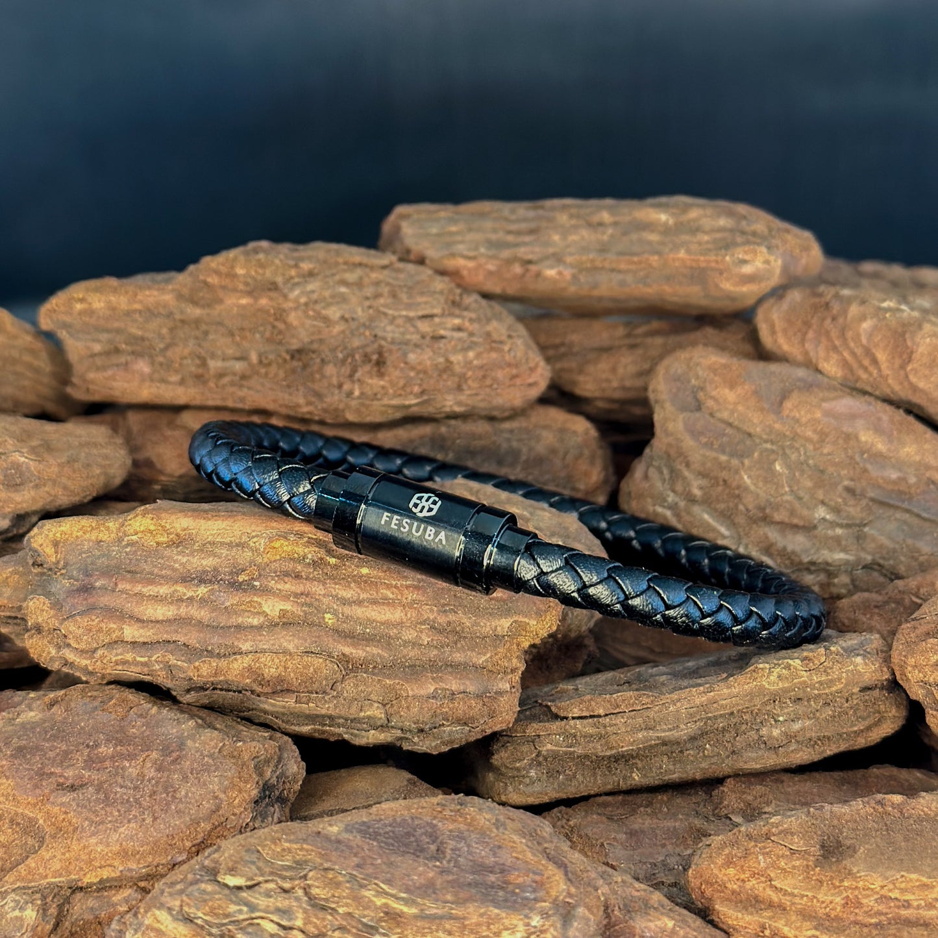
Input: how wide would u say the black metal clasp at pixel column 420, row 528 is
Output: 0.9 cm
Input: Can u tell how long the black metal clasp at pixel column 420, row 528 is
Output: 2.3 cm
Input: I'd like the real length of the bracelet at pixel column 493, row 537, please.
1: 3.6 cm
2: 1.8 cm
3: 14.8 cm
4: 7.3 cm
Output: 4
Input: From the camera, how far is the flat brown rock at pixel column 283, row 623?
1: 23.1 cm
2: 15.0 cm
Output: 2
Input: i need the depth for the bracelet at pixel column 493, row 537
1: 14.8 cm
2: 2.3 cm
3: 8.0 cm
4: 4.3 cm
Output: 1
